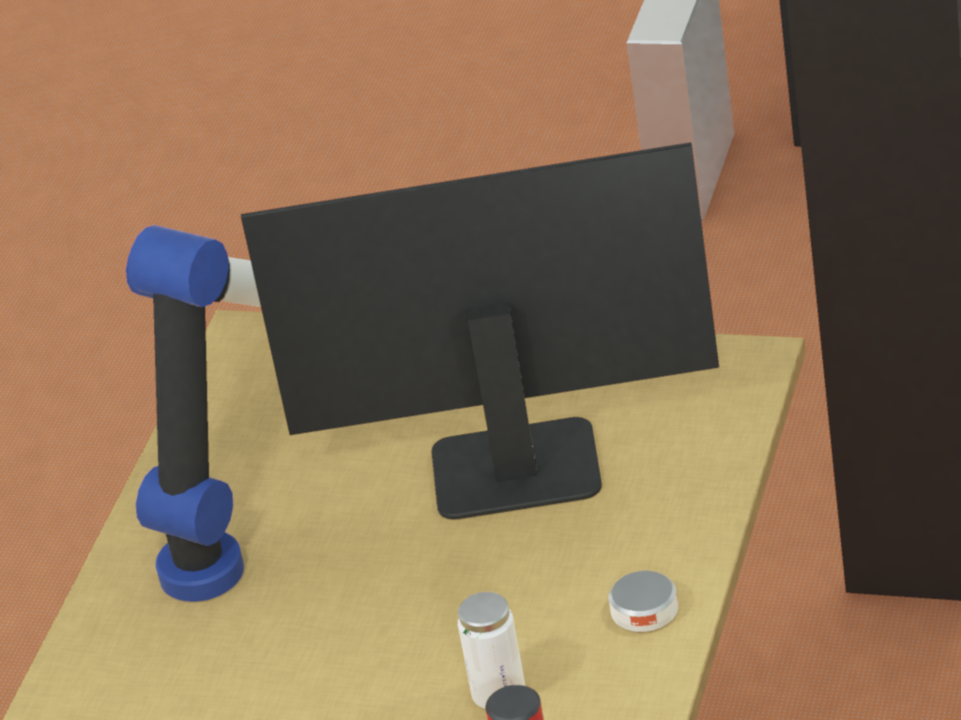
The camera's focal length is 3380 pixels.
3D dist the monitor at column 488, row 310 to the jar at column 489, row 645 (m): 0.5
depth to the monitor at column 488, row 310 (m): 4.3
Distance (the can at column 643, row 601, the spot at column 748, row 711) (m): 1.3
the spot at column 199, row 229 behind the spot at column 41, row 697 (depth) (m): 2.5
